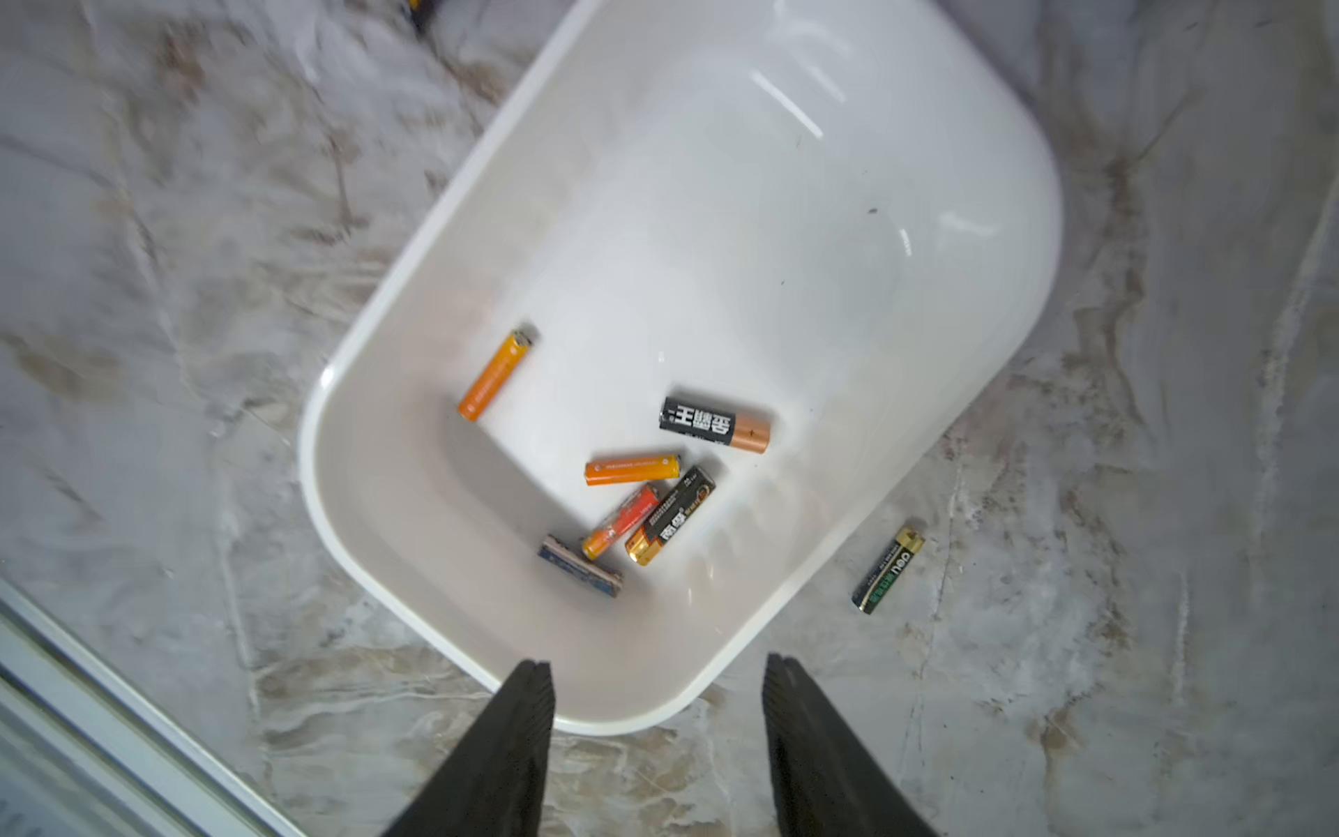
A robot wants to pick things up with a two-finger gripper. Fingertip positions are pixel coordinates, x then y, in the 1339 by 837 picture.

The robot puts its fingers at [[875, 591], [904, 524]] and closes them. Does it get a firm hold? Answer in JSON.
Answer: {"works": false, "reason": "finger_hits_object"}

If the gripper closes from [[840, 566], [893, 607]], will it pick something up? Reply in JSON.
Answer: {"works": true}

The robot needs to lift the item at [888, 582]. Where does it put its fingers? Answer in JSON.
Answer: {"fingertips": [[856, 548], [910, 584]]}

